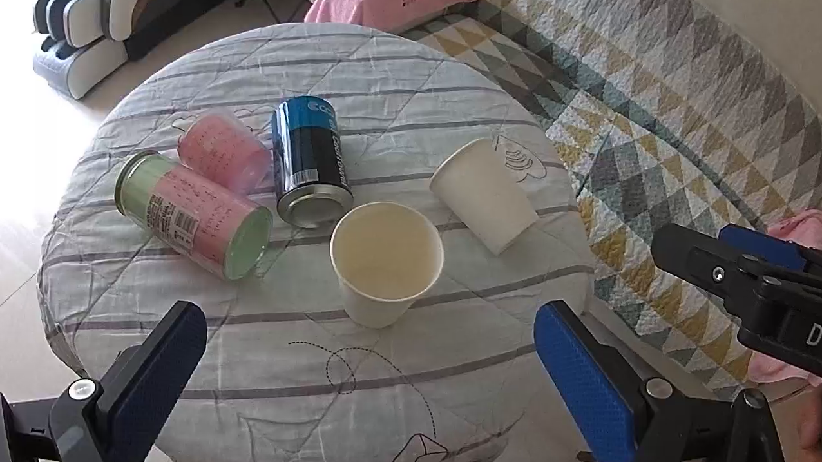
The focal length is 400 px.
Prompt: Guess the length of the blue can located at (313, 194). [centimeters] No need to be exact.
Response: 12 cm end to end.

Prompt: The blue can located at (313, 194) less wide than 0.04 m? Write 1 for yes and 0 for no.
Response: 0

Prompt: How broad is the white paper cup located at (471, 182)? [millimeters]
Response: I'd put it at 59 mm.

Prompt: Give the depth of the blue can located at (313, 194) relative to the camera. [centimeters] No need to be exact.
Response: I'd say 31 cm.

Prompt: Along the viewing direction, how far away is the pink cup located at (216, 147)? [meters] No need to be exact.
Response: Looks like 0.33 m.

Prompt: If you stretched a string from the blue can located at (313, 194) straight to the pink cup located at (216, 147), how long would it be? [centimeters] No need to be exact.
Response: Roughly 10 cm in a straight line.

